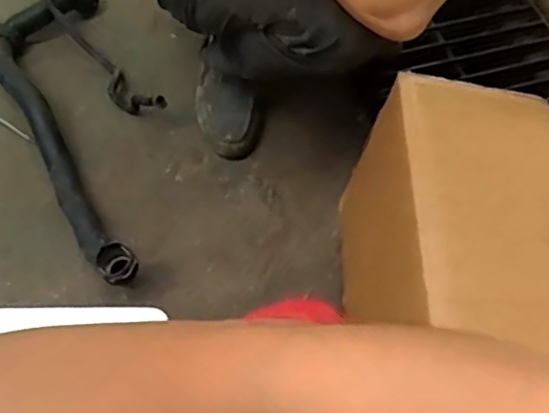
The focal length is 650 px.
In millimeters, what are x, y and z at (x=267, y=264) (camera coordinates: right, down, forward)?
(-10, 86, 976)

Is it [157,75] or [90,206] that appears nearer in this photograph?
[90,206]

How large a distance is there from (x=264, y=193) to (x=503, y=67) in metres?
0.537

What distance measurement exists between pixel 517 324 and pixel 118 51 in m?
0.866

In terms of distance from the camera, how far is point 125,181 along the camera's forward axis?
1.016m

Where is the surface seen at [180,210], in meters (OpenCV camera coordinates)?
(-0.145, 0.007, 1.004)

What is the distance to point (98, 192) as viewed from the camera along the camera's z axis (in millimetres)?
974

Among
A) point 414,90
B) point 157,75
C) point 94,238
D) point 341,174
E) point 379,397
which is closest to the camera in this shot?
point 379,397

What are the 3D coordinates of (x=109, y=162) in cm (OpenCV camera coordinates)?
(-26.2, -7.0, 103.0)

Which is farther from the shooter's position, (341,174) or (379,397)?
(341,174)

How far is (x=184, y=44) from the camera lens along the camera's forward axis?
117.6 cm

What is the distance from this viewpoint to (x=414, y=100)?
2.328ft

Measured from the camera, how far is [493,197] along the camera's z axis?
652 mm

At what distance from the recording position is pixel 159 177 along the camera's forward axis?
40.54 inches

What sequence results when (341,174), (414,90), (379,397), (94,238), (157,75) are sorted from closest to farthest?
(379,397) → (414,90) → (94,238) → (341,174) → (157,75)

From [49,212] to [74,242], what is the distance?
0.198 feet

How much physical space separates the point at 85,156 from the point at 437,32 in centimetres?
67.5

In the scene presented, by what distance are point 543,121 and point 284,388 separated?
23.94 inches

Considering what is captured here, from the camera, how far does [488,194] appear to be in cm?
65.1

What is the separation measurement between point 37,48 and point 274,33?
1.963 ft

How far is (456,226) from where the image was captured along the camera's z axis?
0.614 metres

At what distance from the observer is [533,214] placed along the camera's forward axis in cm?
65.8

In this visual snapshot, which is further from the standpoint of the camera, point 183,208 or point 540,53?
point 540,53
